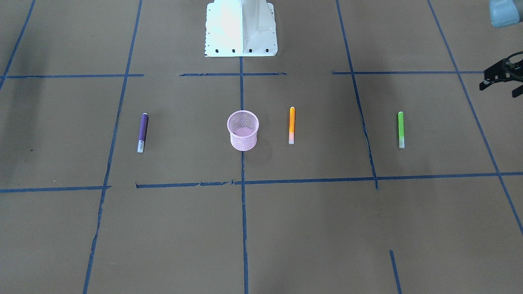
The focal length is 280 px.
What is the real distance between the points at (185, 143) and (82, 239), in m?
0.376
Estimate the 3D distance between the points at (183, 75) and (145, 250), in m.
0.573
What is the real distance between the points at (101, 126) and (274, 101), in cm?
55.8
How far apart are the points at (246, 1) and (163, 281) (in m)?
0.858
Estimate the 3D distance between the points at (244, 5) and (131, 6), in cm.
50.2
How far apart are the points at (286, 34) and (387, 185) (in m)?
0.663
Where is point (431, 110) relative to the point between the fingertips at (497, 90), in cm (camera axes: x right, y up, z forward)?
-5.4, -2.5, 20.6
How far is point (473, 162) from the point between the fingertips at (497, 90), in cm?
24.1
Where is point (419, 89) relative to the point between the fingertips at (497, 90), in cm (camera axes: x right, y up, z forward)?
-7.5, 5.5, 24.7
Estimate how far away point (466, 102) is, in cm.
98.8
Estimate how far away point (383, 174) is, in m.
0.865
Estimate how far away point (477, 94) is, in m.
1.011
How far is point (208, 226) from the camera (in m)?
0.780
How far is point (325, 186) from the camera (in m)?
0.841
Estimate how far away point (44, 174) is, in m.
0.819
